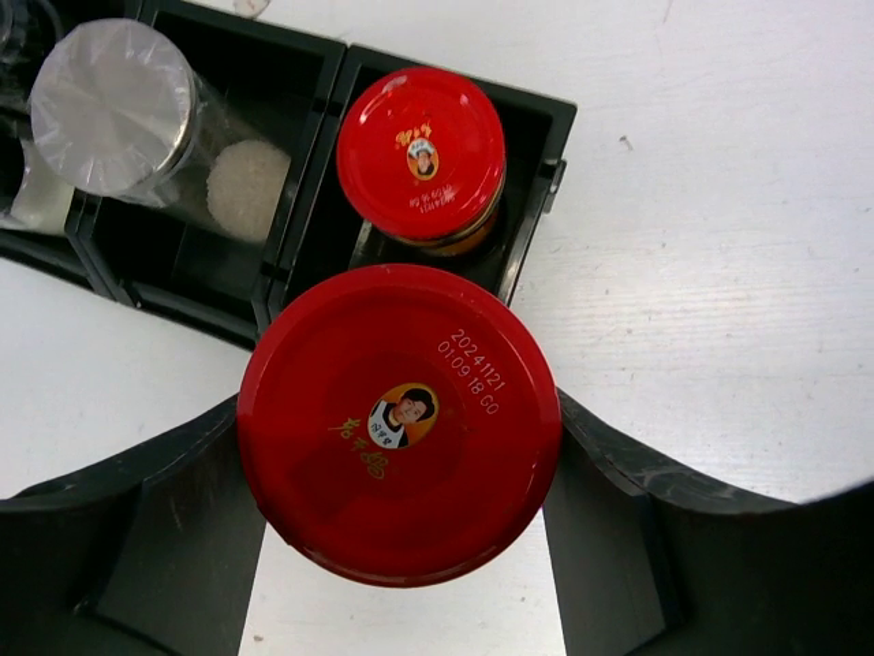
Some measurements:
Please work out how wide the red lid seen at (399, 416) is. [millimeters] Close to 68 mm.
